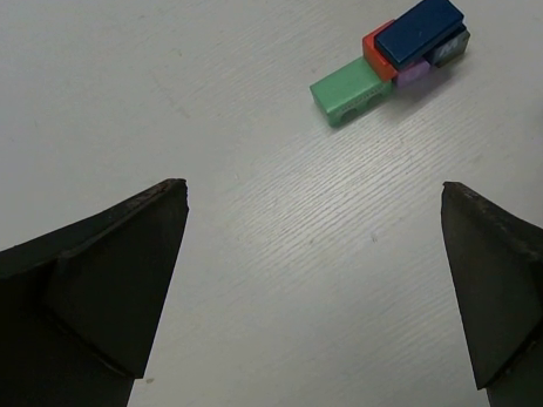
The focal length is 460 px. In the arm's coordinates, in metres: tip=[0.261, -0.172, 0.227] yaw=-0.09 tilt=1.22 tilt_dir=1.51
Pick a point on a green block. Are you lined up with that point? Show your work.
Green block: pixel (351, 90)
Going straight down, the gripper lands at: (343, 253)
Gap right in the picture ≈ 0.008 m
Gap up in the picture ≈ 0.122 m
Picture right, in the arm's axes = (cos(yaw), sin(yaw)) = (cos(-0.09), sin(-0.09)) = (0.996, -0.090)
Picture up, in the arm's axes = (-sin(yaw), cos(yaw)) = (0.090, 0.996)
Move = gap right × picture right + gap up × picture up = 0.008 × (0.996, -0.090) + 0.122 × (0.090, 0.996) = (0.019, 0.121) m
Goal = tip + move = (0.261, -0.172) + (0.019, 0.121) = (0.280, -0.051) m
Distance to move = √(0.019² + 0.121²) = 0.122 m
Lined up (within 0.02 m)? 0.122 ≥ 0.02, so no
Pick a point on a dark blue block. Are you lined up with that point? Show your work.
Dark blue block: pixel (432, 22)
Going straight down, the gripper lands at: (343, 253)
Gap right in the picture ≈ 0.067 m
Gap up in the picture ≈ 0.151 m
Picture right, in the arm's axes = (cos(yaw), sin(yaw)) = (cos(-0.09), sin(-0.09)) = (0.996, -0.090)
Picture up, in the arm's axes = (-sin(yaw), cos(yaw)) = (0.090, 0.996)
Move = gap right × picture right + gap up × picture up = 0.067 × (0.996, -0.090) + 0.151 × (0.090, 0.996) = (0.080, 0.144) m
Goal = tip + move = (0.261, -0.172) + (0.080, 0.144) = (0.341, -0.028) m
Distance to move = √(0.080² + 0.144²) = 0.165 m
Lined up (within 0.02 m)? 0.165 ≥ 0.02, so no
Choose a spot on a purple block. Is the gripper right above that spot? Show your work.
Purple block: pixel (419, 73)
Going straight down, the gripper lands at: (343, 253)
Gap right in the picture ≈ 0.063 m
Gap up in the picture ≈ 0.142 m
Picture right, in the arm's axes = (cos(yaw), sin(yaw)) = (cos(-0.09), sin(-0.09)) = (0.996, -0.090)
Picture up, in the arm's axes = (-sin(yaw), cos(yaw)) = (0.090, 0.996)
Move = gap right × picture right + gap up × picture up = 0.063 × (0.996, -0.090) + 0.142 × (0.090, 0.996) = (0.076, 0.136) m
Goal = tip + move = (0.261, -0.172) + (0.076, 0.136) = (0.337, -0.036) m
Distance to move = √(0.076² + 0.136²) = 0.156 m
Lined up (within 0.02 m)? 0.156 ≥ 0.02, so no
